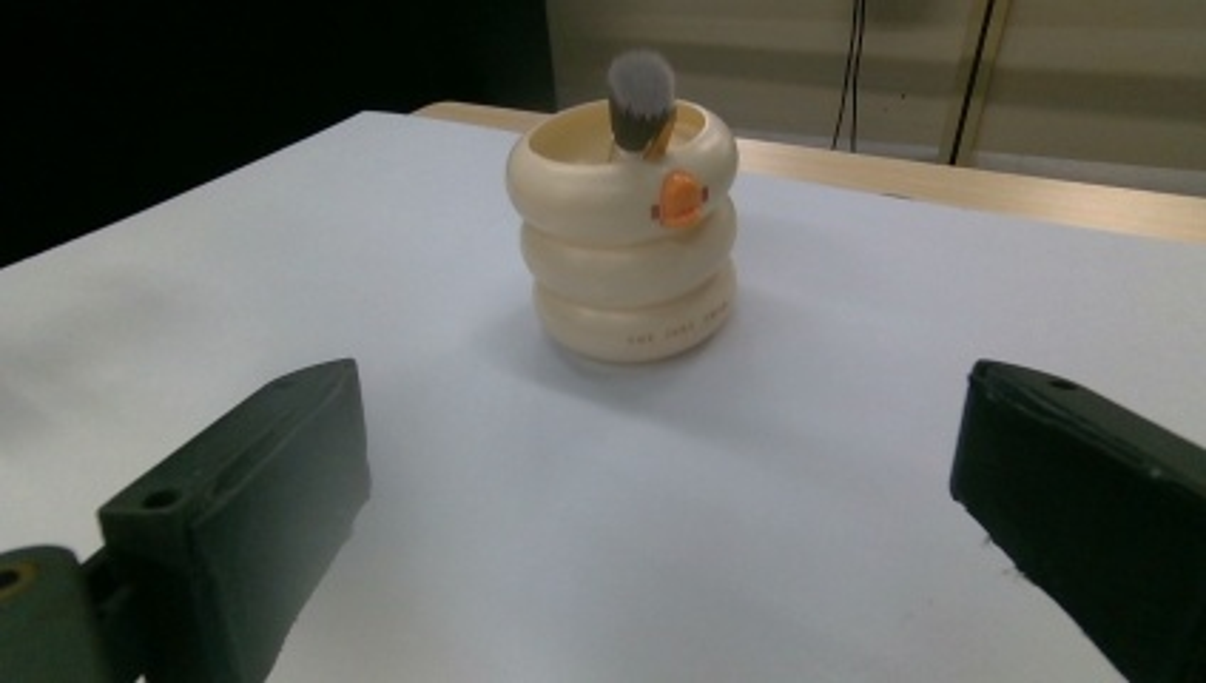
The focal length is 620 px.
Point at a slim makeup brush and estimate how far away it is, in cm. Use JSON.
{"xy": [638, 75], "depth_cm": 20.9}
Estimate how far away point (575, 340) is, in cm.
29.3
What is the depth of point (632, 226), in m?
0.242
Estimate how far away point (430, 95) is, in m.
1.147
